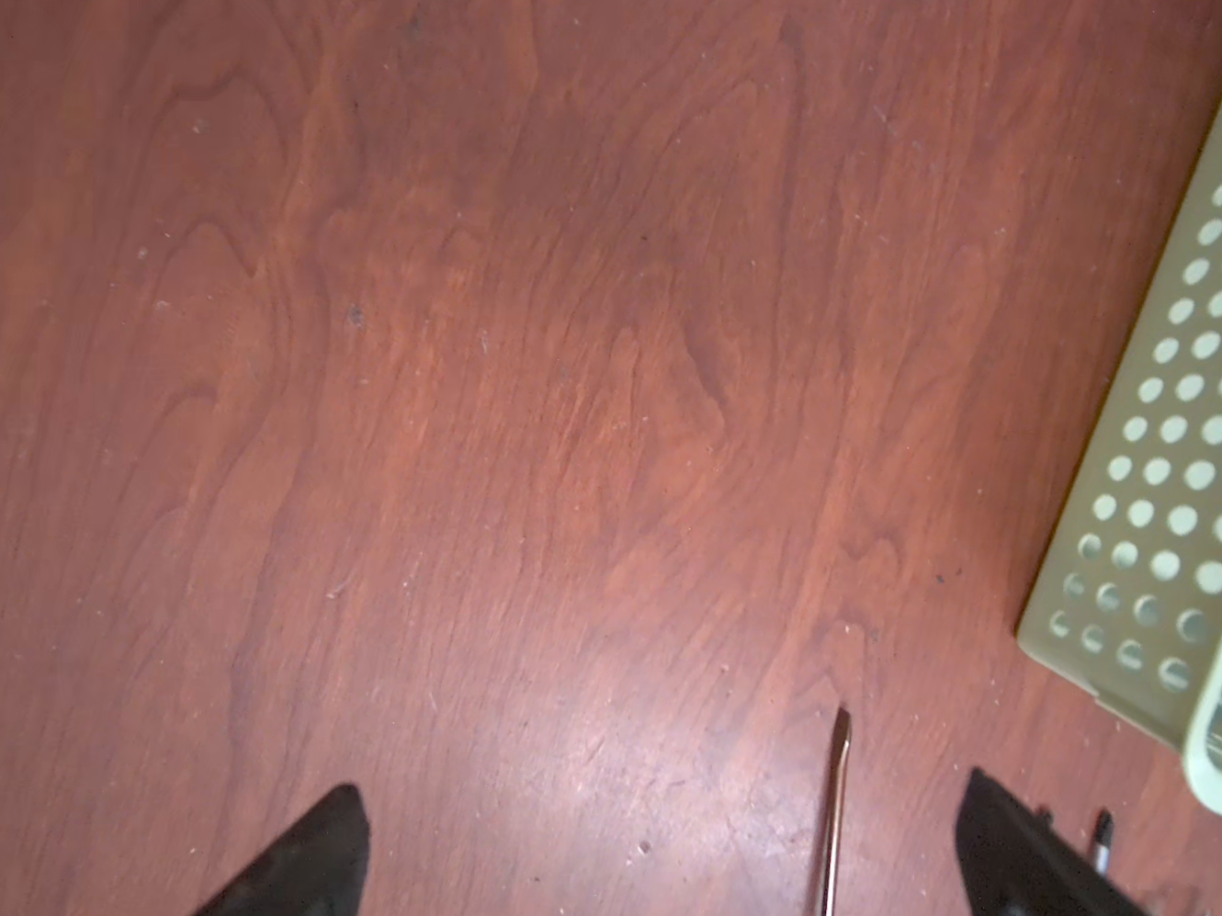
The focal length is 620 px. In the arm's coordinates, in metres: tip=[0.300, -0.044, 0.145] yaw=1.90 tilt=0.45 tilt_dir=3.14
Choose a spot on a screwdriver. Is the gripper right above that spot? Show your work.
Screwdriver: pixel (831, 853)
Spot straight below the gripper: (603, 581)
Gap right in the picture ≈ 0.091 m
Gap up in the picture ≈ -0.107 m
Picture right, in the arm's axes = (cos(yaw), sin(yaw)) = (cos(1.90), sin(1.90)) = (-0.323, 0.946)
Picture up, in the arm's axes = (-sin(yaw), cos(yaw)) = (-0.946, -0.323)
Move = gap right * picture right + gap up * picture up = 0.091 * (-0.323, 0.946) + (-0.107) * (-0.946, -0.323) = (0.072, 0.121) m
Goal = tip + move = (0.300, -0.044) + (0.072, 0.121) = (0.372, 0.077) m
Length of the move = sqrt(0.072^2 + 0.121^2) = 0.141 m
Lined up (within 0.02 m)? 0.141 >= 0.02, so no
